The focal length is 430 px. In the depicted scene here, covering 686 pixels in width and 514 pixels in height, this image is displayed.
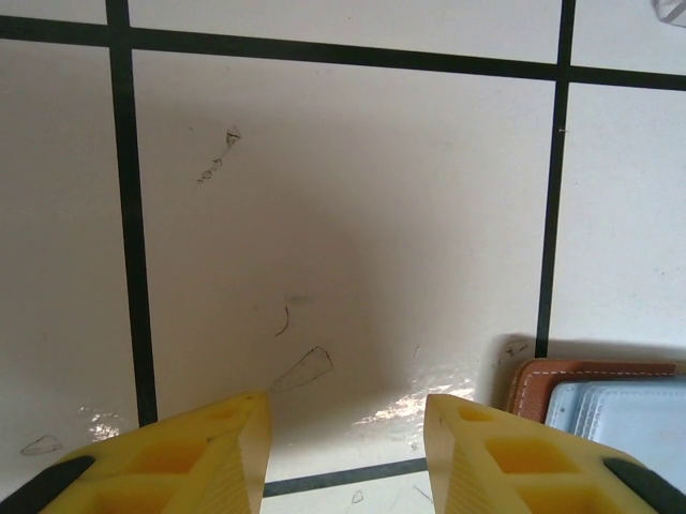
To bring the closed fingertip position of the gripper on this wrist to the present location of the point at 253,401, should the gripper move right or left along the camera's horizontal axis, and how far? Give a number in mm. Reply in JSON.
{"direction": "left", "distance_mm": 19}

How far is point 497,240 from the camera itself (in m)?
0.11

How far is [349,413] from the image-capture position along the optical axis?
104 mm

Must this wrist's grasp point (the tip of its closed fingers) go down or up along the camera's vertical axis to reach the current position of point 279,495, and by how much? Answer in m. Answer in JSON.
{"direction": "down", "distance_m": 0.023}

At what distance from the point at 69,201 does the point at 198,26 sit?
43mm

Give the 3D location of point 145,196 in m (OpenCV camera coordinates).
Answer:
(-0.040, -0.013, 0.085)

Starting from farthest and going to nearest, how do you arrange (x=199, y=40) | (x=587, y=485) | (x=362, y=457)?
(x=362, y=457), (x=199, y=40), (x=587, y=485)

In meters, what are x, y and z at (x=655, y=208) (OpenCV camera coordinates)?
(0.088, -0.014, 0.117)

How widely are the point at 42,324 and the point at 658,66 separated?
0.16 metres

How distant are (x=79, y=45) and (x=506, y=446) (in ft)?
0.34

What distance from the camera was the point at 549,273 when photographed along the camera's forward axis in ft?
0.37

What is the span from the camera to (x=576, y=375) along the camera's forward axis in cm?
11.1

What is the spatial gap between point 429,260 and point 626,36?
0.251ft

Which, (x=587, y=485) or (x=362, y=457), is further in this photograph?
(x=362, y=457)

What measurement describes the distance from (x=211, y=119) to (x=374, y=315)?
0.185ft

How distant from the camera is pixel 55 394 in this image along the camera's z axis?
87 millimetres

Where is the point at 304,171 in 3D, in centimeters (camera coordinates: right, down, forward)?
(-0.8, -1.9, 9.2)

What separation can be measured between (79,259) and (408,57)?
0.08 m

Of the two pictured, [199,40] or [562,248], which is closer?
[199,40]

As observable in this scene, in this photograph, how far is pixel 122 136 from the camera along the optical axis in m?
0.08

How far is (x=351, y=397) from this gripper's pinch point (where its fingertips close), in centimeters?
1.0

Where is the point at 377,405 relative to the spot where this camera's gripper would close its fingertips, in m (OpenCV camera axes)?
(0.008, 0.002, 0.012)

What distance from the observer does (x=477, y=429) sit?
0.237 feet

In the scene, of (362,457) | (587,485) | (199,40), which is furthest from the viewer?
(362,457)

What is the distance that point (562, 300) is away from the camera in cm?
11.4

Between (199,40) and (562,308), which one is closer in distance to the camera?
(199,40)

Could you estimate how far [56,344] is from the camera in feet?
0.28
